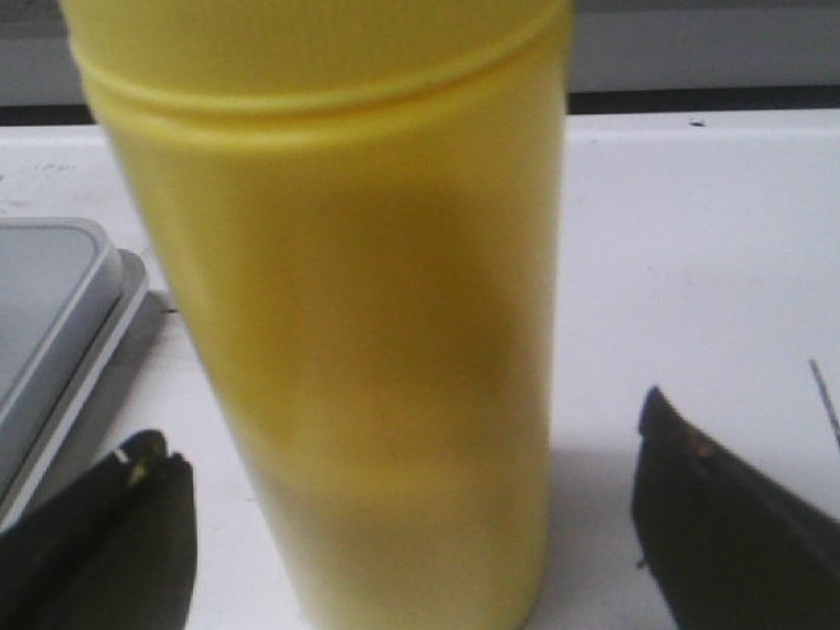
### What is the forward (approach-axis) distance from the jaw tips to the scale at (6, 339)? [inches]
3.7

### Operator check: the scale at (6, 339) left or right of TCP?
left

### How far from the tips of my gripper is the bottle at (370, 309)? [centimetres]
3.5

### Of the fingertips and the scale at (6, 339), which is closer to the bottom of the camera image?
the fingertips

